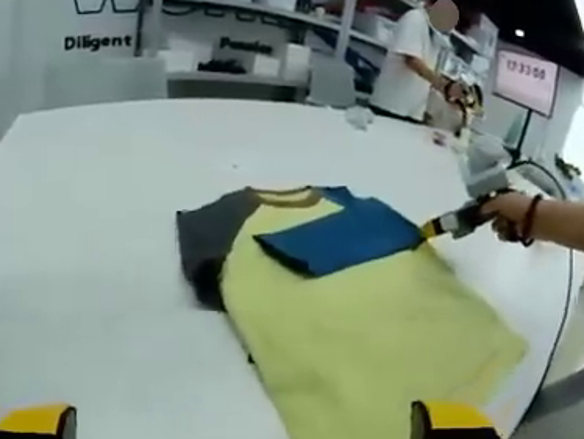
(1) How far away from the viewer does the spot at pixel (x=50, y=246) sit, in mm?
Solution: 314 millimeters
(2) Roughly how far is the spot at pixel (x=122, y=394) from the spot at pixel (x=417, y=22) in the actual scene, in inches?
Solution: 78.6 inches
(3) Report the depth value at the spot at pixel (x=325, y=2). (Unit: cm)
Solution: 284.5 centimeters
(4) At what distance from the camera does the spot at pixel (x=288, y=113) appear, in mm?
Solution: 1129 millimeters
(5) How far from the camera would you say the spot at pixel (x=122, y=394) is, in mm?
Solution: 202 millimeters
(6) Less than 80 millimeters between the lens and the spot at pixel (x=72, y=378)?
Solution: No
